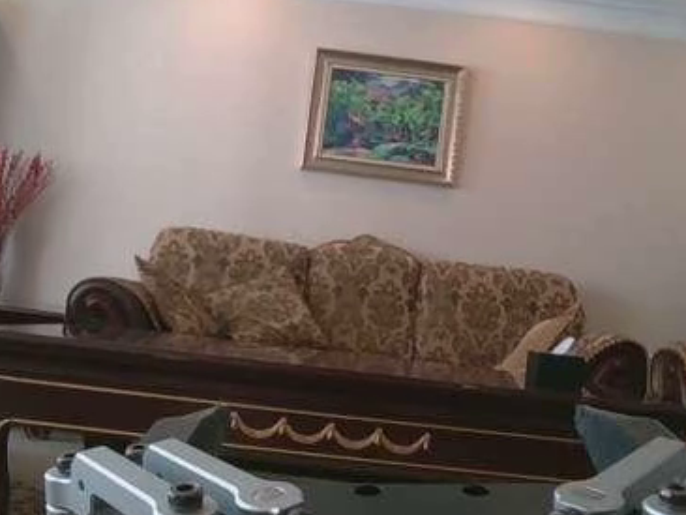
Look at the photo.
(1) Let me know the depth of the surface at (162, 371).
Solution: 1.67 m.
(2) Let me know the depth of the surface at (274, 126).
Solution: 3.86 m.
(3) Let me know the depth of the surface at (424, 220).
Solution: 3.82 m.
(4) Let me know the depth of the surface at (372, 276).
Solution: 3.50 m.
